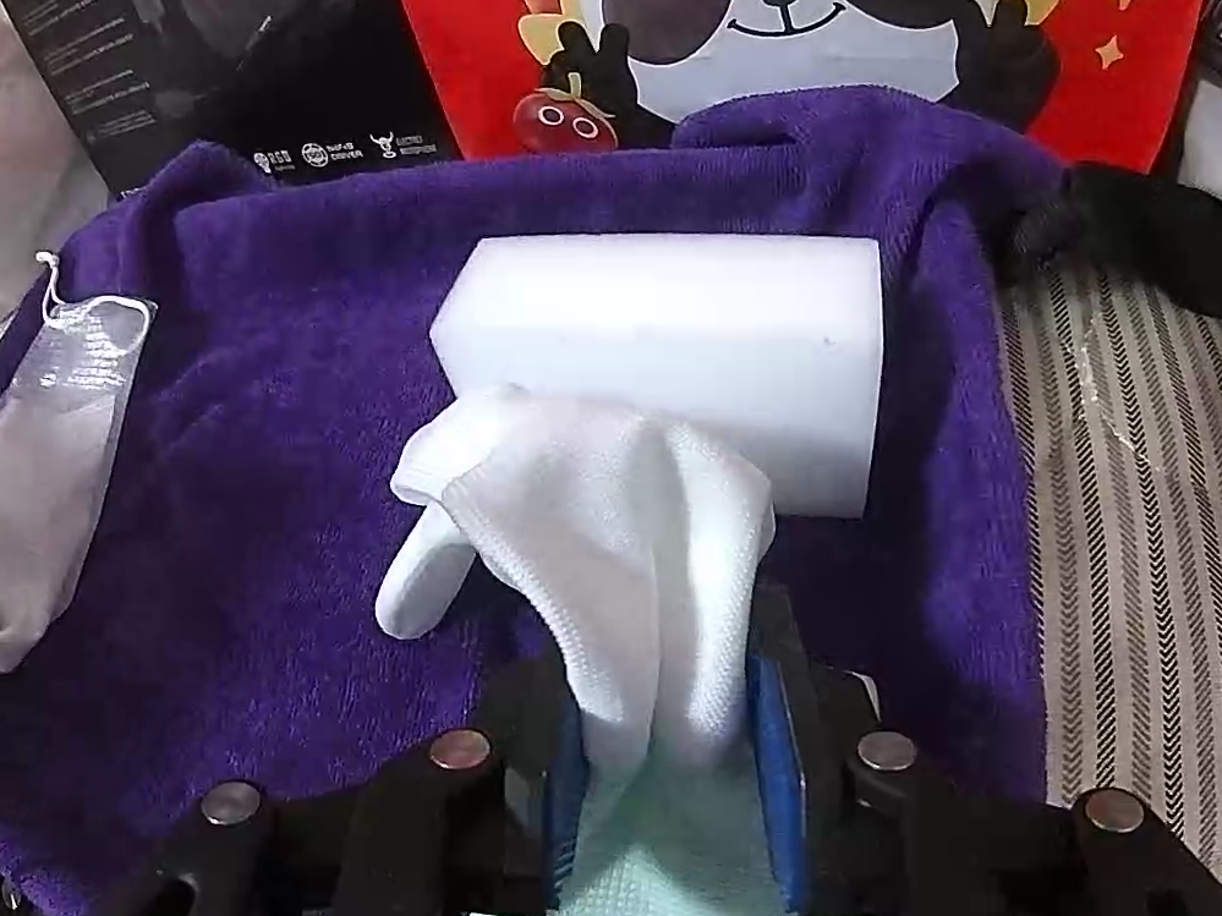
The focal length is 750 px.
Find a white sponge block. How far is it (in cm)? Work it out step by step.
Location: (749, 338)
Endpoints: (440, 359), (879, 378)
Apparent size = √((879 - 440)² + (378 - 359)²) = 439 px
Actual size ≈ 7.9 cm
Depth = focal length · actual size / apparent size = 750 · 7.9 / 439 = 13.5 cm
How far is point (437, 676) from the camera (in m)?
0.143
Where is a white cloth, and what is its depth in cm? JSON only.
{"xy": [633, 531], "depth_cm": 9.6}
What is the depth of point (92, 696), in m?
0.148
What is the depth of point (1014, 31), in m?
0.158
